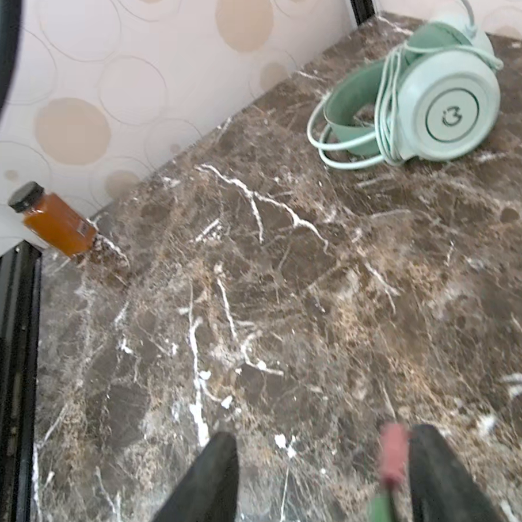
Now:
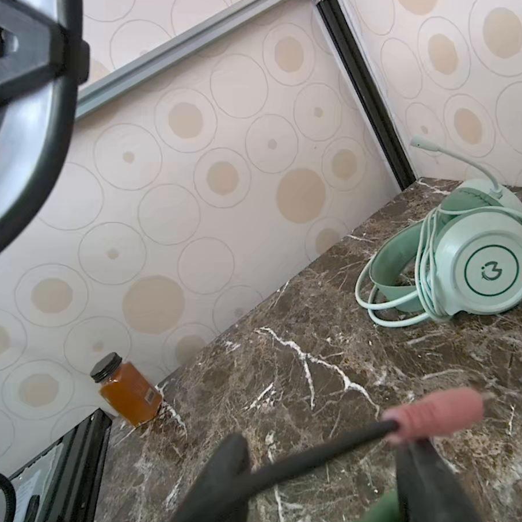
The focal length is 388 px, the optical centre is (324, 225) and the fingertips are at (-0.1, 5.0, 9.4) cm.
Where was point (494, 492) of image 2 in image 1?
[428, 310]
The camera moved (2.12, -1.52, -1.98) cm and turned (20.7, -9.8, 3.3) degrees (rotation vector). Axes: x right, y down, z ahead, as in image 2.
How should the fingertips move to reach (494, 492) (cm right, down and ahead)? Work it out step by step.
In image 1: (428, 310)
Lens distortion: small
Without the rotation = (428, 310) rotated by (-20.7, 9.8, -3.3) degrees = (540, 481)
Disparity in x = 540 - 494 = 46 px
Pixels from centre = 540 - 324 = 216 px
Depth = (focal length * move right - pixels from centre * move ahead) / disparity = (388 * 2.12 - 216 * (-1.98)) / 46 = (822.56 - (-427.68)) / 46 = 1250.24 / 46 = 27.2 cm
Right of the camera: about 11.9 cm
Down from the camera: about 17.6 cm
From the fingertips = (right, down, depth) - fingertips = (11.9, 17.6, 27.2) - (-0.1, 5.0, 9.4) = (12.0, 12.6, 17.8) cm
Is that point where the fingertips would close? no
